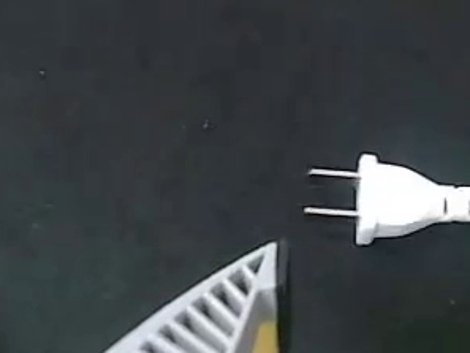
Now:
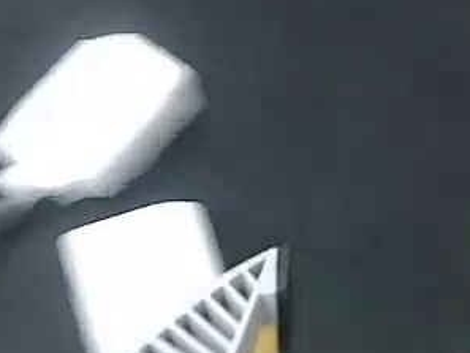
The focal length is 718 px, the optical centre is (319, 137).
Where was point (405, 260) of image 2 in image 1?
hidden
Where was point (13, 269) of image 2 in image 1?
out of view
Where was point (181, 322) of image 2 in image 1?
on the gripper
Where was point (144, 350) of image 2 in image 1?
on the gripper
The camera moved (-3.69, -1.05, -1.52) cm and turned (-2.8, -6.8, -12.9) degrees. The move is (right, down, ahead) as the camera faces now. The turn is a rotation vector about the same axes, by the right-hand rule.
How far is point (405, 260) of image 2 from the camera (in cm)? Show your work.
Same point in image 1: hidden, so can't triangulate
Depth ≈ 22.8 cm
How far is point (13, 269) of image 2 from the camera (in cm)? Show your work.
Same point in image 1: out of view, so can't triangulate
Depth ≈ 22.5 cm
